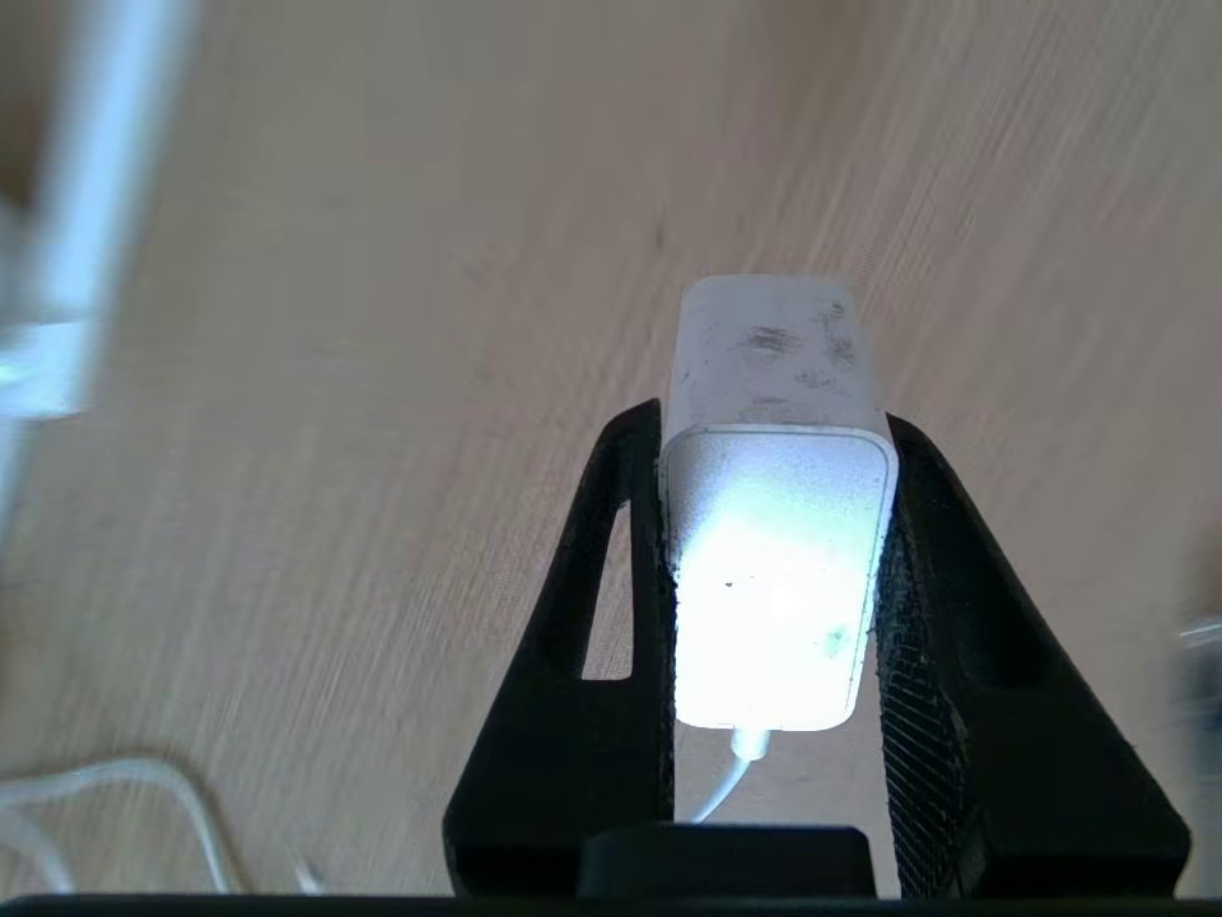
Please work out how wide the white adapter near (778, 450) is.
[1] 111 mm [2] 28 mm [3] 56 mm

[2]

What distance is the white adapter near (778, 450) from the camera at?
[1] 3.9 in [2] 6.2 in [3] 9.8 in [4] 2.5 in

[1]

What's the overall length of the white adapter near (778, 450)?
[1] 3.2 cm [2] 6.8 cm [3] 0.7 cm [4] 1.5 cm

[2]

